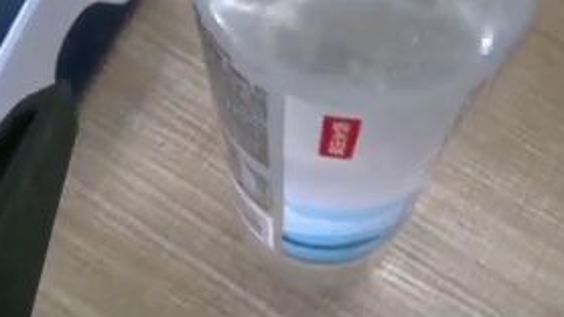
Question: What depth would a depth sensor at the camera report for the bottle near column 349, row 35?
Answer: Looks like 3.5 inches.

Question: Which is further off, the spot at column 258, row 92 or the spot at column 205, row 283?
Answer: I'd go with the spot at column 205, row 283.

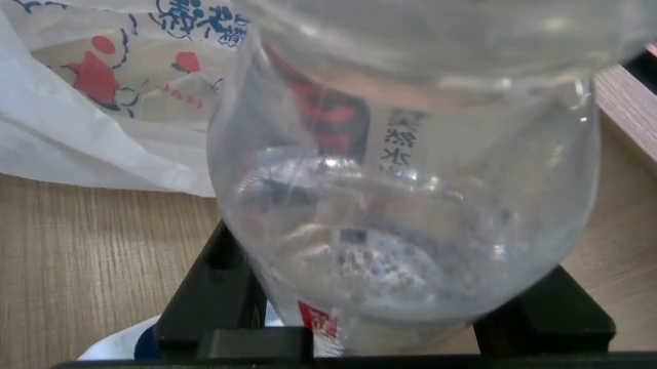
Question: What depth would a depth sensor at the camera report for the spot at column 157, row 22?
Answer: Looks like 11.6 inches.

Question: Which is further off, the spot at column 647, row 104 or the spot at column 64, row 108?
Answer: I'd go with the spot at column 647, row 104.

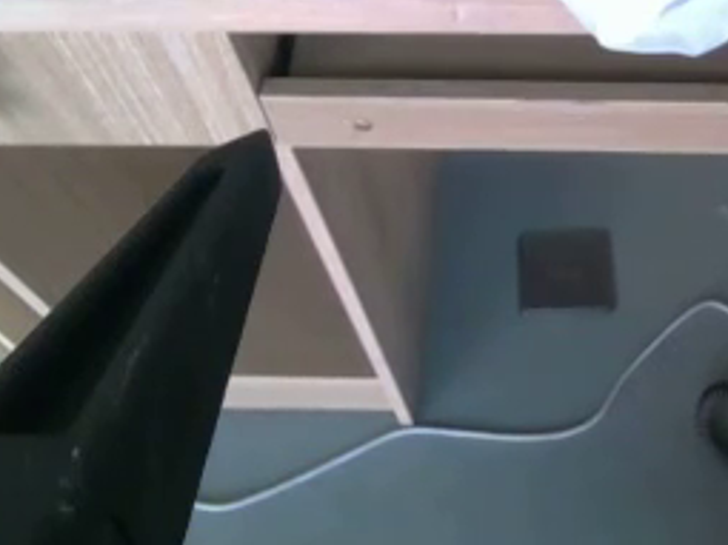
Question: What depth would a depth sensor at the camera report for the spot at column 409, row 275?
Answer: Looks like 40.0 inches.

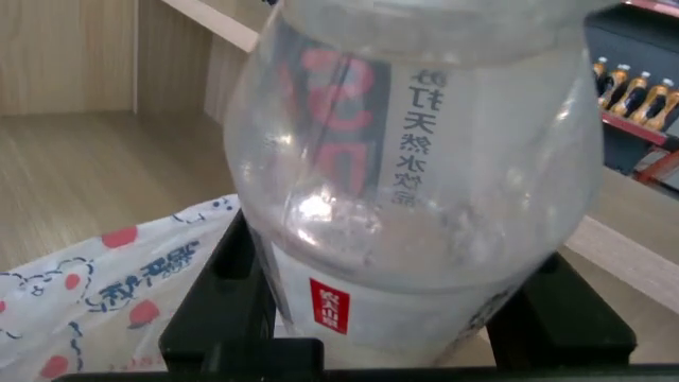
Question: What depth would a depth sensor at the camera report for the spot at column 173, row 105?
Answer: Looks like 28.2 inches.

